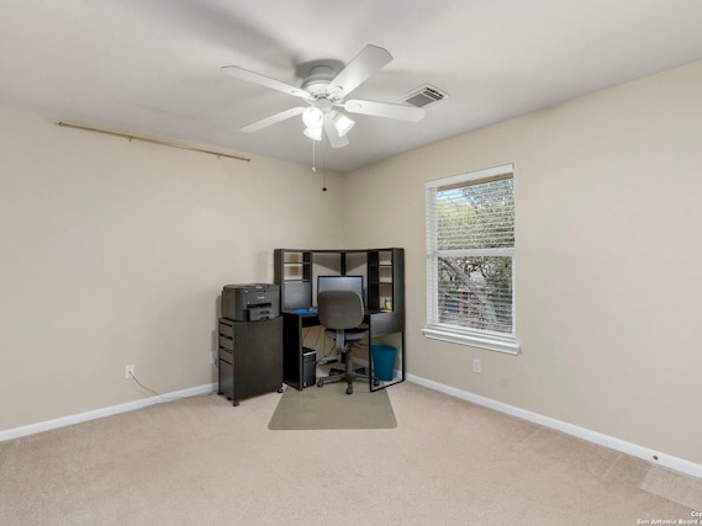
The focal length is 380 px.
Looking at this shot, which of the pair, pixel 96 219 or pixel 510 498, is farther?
pixel 96 219

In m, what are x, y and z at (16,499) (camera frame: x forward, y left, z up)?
(2.01, 1.79, -1.27)

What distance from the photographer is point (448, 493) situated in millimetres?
2072

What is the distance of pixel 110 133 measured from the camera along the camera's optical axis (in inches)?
123

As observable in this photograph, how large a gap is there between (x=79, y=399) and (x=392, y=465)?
2.50 meters

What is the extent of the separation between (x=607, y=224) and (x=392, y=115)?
1.63m

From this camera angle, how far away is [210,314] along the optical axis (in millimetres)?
3706

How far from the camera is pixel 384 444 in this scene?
8.61 ft

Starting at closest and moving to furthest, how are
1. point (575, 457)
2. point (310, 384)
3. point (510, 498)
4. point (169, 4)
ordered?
point (169, 4) → point (510, 498) → point (575, 457) → point (310, 384)

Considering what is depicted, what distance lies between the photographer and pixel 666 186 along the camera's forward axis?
232 centimetres

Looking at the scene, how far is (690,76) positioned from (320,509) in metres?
3.21

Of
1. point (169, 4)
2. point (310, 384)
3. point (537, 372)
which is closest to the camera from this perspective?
point (169, 4)

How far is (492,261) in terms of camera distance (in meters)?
3.35

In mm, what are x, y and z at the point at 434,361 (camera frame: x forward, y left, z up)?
(3722, -824, -969)

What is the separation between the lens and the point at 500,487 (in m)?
2.13

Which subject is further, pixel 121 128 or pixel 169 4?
pixel 121 128

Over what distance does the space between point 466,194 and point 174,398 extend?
10.8ft

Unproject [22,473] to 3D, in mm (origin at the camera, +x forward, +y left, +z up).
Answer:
(2250, 1969, -1264)

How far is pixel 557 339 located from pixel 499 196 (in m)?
1.26

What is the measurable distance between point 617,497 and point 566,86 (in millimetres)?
2470

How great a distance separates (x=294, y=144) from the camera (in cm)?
372

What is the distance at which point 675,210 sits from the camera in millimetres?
2292

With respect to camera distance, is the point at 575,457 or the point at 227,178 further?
the point at 227,178
